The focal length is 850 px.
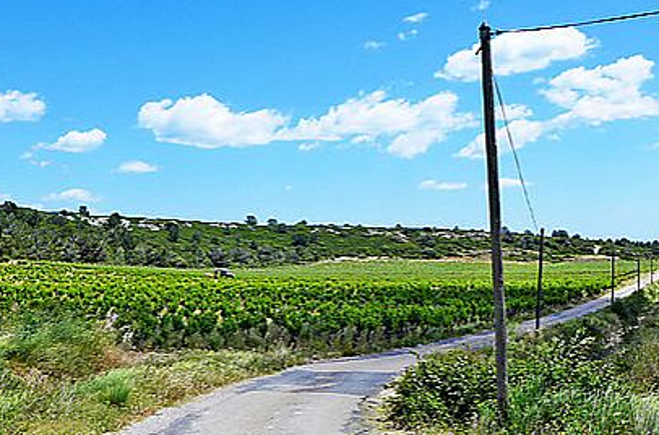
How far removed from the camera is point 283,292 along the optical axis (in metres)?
54.5

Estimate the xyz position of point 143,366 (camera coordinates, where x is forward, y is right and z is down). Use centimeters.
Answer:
(2000, -435, 349)

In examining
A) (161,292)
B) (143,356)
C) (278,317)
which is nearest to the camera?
(143,356)

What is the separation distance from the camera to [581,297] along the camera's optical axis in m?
63.6

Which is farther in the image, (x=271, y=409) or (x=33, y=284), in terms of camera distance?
(x=33, y=284)

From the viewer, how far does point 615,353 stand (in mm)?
24145

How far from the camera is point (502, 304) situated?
11.9 m

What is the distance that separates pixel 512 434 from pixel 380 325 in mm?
22897

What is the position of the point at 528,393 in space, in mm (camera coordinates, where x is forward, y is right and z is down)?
(11668, 2722, 2415)

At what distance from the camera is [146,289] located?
2279 inches

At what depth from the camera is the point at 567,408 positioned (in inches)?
430

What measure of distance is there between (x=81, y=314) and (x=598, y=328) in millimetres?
18981

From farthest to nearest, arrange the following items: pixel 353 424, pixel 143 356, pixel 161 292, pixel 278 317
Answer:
pixel 161 292 > pixel 278 317 > pixel 143 356 > pixel 353 424

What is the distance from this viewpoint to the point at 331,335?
30.9 metres

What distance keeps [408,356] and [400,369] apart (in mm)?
4483

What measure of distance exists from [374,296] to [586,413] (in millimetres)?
45875

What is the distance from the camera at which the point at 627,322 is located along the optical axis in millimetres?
37805

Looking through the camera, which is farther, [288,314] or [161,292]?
[161,292]

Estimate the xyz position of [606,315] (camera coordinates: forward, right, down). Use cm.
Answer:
(3981, 1294, 461)

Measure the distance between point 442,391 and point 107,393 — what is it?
5.70 metres

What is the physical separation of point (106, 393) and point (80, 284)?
4919cm

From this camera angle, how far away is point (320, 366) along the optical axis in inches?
946
